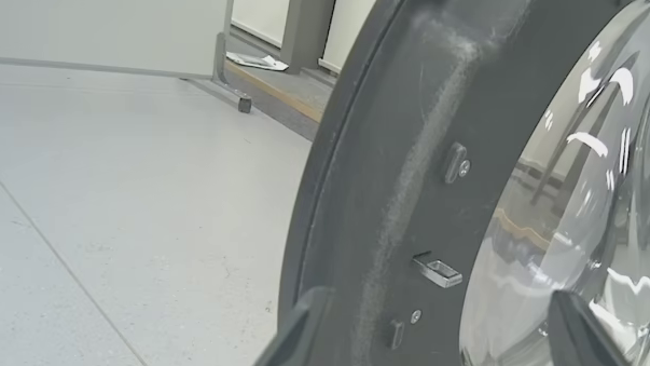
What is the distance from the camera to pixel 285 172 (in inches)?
59.52

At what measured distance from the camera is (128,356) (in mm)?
820

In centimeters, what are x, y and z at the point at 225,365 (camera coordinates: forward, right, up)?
(81.6, -14.5, -27.1)

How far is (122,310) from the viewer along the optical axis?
2.991 feet

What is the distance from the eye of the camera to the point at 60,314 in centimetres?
88.4

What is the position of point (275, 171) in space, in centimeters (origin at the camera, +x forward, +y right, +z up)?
(151.4, -12.7, 2.9)

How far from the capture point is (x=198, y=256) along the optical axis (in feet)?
3.536

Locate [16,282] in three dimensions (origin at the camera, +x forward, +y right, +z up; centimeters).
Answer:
(94.3, -47.5, -16.0)

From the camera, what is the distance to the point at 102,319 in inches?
35.01

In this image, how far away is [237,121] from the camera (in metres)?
1.812

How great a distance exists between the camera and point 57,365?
2.583ft

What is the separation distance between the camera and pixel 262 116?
1.887m
